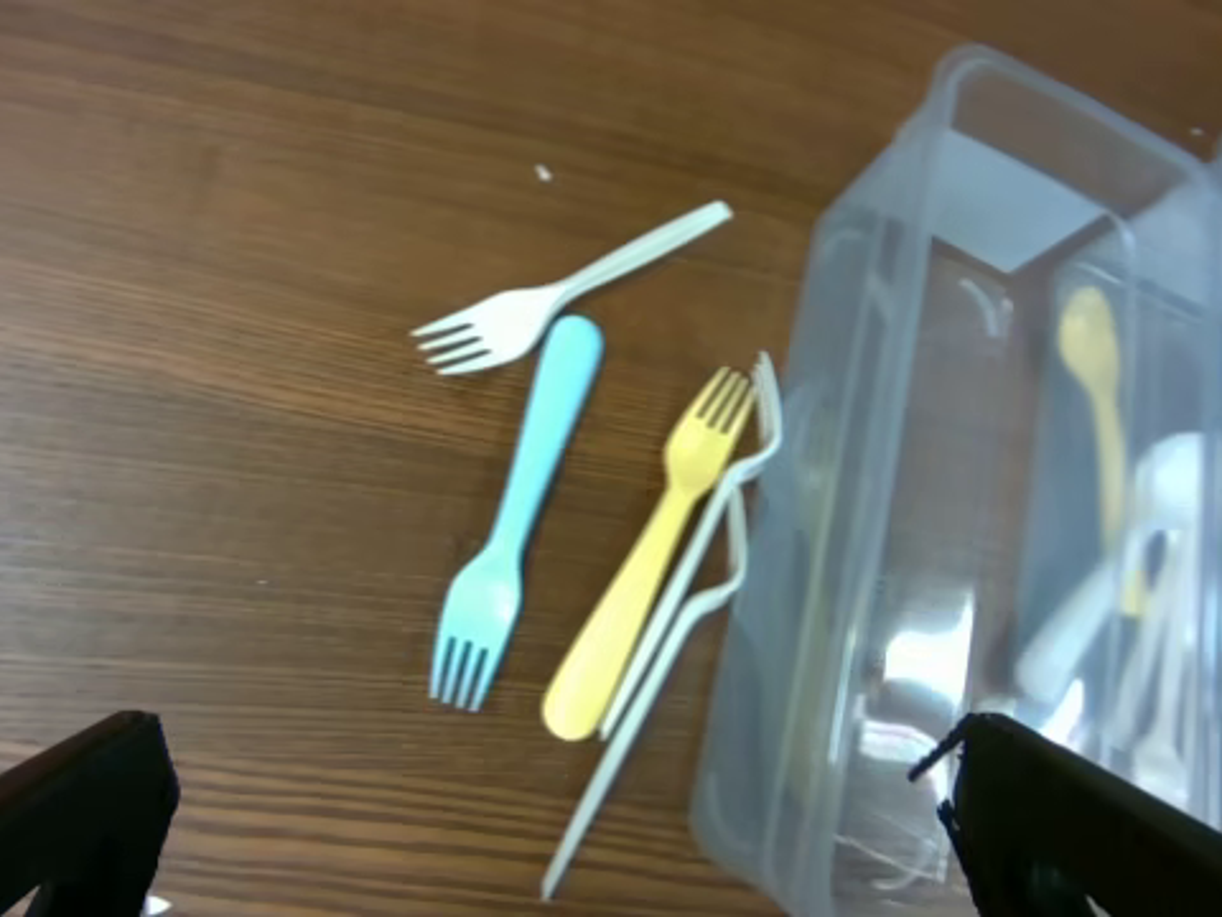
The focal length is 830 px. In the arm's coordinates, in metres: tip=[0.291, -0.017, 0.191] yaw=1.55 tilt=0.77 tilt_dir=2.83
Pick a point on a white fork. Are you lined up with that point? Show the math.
White fork: at (482, 334)
Spot straight below the gripper: (402, 712)
Error right in the picture: about 0.022 m
Error up in the picture: about 0.141 m
Picture right, in the arm's axes = (cos(yaw), sin(yaw)) = (cos(1.55), sin(1.55)) = (0.021, 1.000)
Picture up, in the arm's axes = (-sin(yaw), cos(yaw)) = (-1.000, 0.021)
Move = error right * picture right + error up * picture up = 0.022 * (0.021, 1.000) + 0.141 * (-1.000, 0.021) = (-0.141, 0.025) m
Target = tip + move = (0.291, -0.017) + (-0.141, 0.025) = (0.150, 0.008) m
Length of the move = sqrt((-0.141)^2 + 0.025^2) = 0.143 m
Lined up (within 0.02 m)? 0.143 >= 0.02, so no
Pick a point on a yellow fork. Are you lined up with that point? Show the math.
Yellow fork: at (703, 436)
Spot straight below the gripper: (402, 712)
Error right in the picture: about 0.115 m
Error up in the picture: about 0.108 m
Picture right, in the arm's axes = (cos(yaw), sin(yaw)) = (cos(1.55), sin(1.55)) = (0.021, 1.000)
Picture up, in the arm's axes = (-sin(yaw), cos(yaw)) = (-1.000, 0.021)
Move = error right * picture right + error up * picture up = 0.115 * (0.021, 1.000) + 0.108 * (-1.000, 0.021) = (-0.106, 0.117) m
Target = tip + move = (0.291, -0.017) + (-0.106, 0.117) = (0.185, 0.100) m
Length of the move = sqrt((-0.106)^2 + 0.117^2) = 0.158 m
Lined up (within 0.02 m)? 0.158 >= 0.02, so no
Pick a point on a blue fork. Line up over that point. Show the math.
Blue fork: at (482, 597)
Spot straight below the gripper: (402, 712)
Error right in the picture: about 0.026 m
Error up in the picture: about 0.040 m
Picture right, in the arm's axes = (cos(yaw), sin(yaw)) = (cos(1.55), sin(1.55)) = (0.021, 1.000)
Picture up, in the arm's axes = (-sin(yaw), cos(yaw)) = (-1.000, 0.021)
Move = error right * picture right + error up * picture up = 0.026 * (0.021, 1.000) + 0.040 * (-1.000, 0.021) = (-0.039, 0.027) m
Target = tip + move = (0.291, -0.017) + (-0.039, 0.027) = (0.252, 0.010) m
Length of the move = sqrt((-0.039)^2 + 0.027^2) = 0.047 m
Lined up before moving (within 0.02 m)? 0.047 >= 0.02, so no
